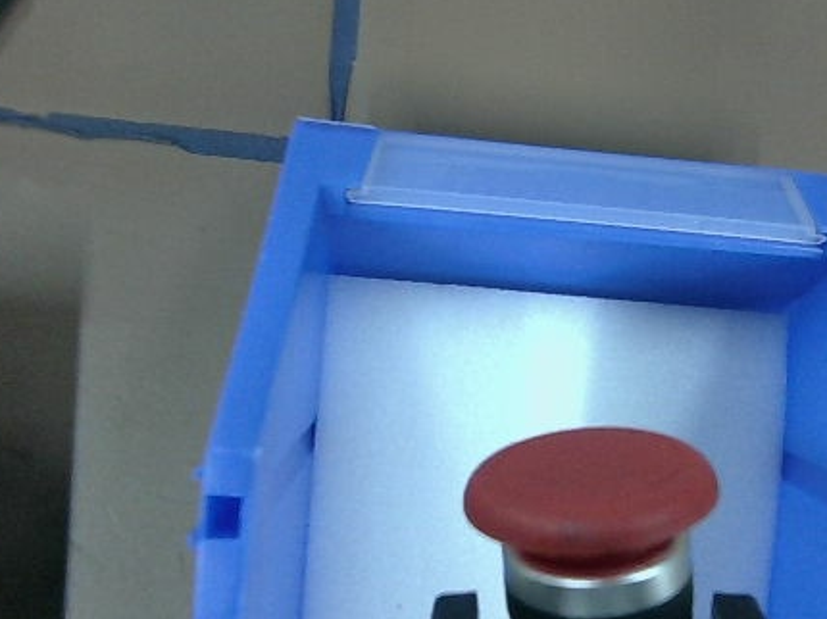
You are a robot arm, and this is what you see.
Input: What's the grasp width for the red button?
Output: approximately 1.6 inches
Input: The red button — depth?
Output: approximately 5.5 inches
